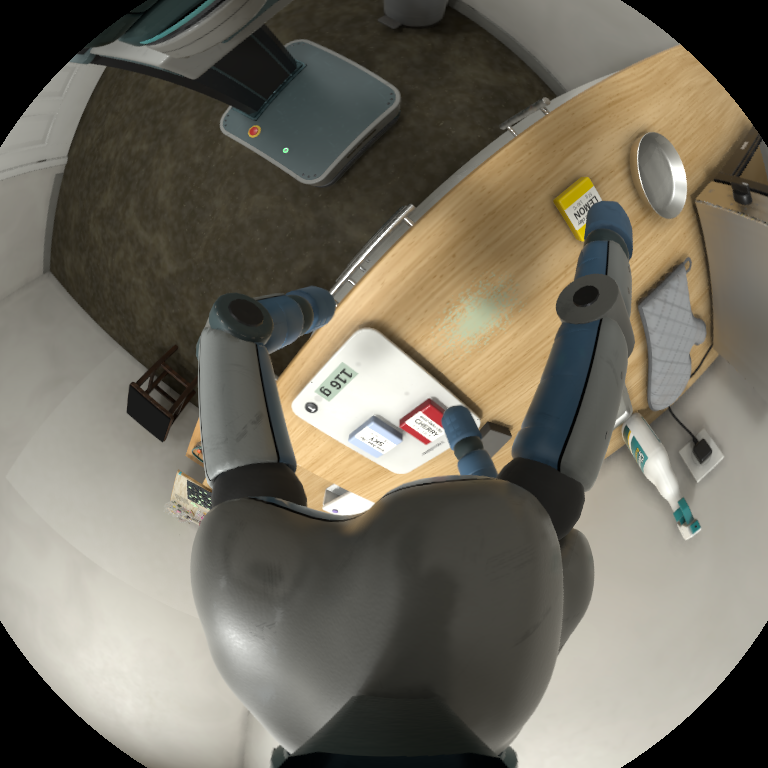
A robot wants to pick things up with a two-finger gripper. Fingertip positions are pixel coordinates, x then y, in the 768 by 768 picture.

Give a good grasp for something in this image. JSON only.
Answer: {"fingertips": [[616, 173], [643, 168]]}

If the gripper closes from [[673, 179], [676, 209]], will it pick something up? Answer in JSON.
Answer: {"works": false, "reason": "finger_hits_object"}

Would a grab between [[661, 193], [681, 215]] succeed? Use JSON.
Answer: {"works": true}

